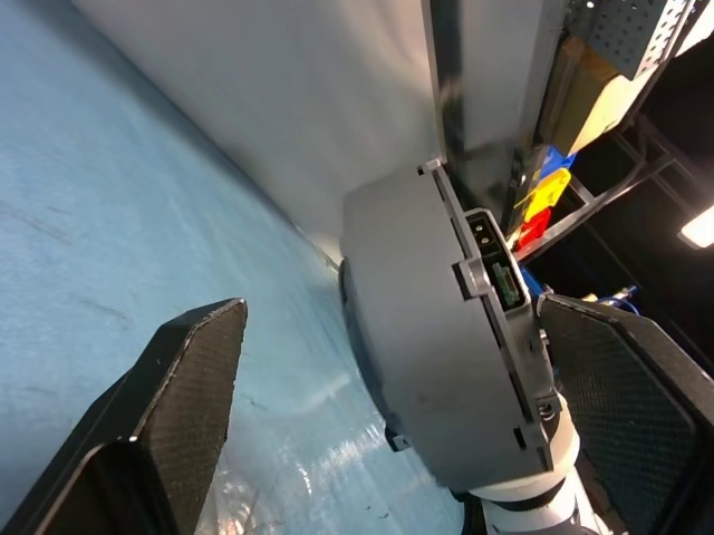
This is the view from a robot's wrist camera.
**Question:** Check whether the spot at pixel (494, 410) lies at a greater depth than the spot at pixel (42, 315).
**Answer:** No

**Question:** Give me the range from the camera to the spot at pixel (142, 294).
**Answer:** 24.3 centimetres

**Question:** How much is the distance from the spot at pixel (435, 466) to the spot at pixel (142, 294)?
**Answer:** 20.0 centimetres

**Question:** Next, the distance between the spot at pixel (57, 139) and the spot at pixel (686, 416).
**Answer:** 32.1 centimetres

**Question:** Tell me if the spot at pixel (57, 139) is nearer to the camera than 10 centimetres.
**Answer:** No

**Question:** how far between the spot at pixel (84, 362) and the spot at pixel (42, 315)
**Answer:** 2.4 centimetres

